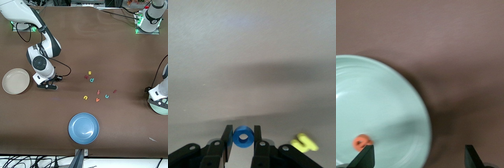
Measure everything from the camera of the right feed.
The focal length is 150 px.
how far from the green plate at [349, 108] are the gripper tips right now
118 mm.

